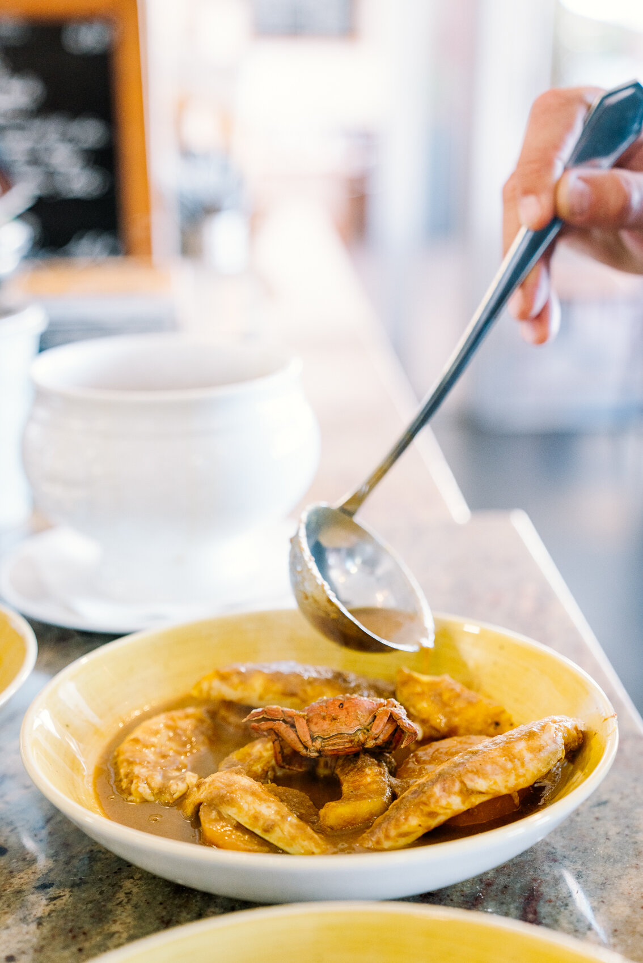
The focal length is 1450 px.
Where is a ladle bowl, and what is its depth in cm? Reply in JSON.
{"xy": [356, 586], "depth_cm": 63.7}
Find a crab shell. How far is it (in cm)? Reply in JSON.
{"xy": [335, 726], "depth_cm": 50.6}
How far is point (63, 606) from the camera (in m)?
0.696
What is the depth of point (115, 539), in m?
0.695
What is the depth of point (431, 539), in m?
0.822
